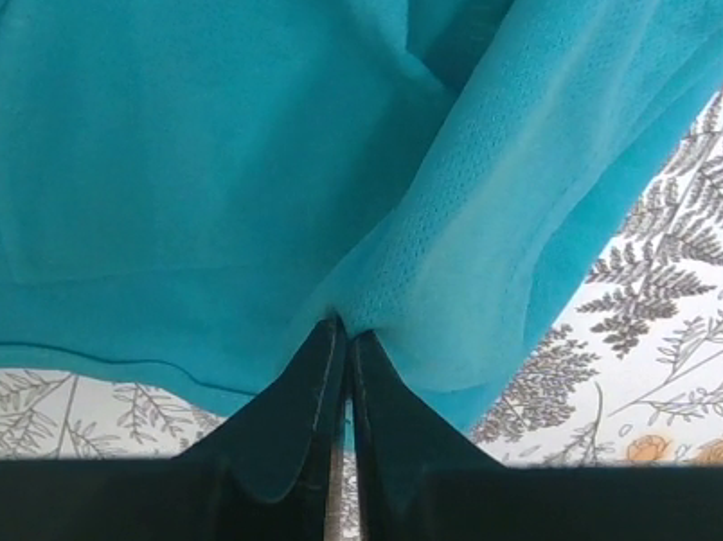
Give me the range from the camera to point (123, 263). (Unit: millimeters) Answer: About 193 millimeters from the camera.
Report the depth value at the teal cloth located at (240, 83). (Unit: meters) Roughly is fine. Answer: Approximately 0.17 meters.
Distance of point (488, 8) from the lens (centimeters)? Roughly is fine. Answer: The camera is 16 centimeters from point (488, 8).
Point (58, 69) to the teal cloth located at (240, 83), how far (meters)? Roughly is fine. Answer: I get 0.04 meters.
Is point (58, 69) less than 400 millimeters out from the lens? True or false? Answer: true
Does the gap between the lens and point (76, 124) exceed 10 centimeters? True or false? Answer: true
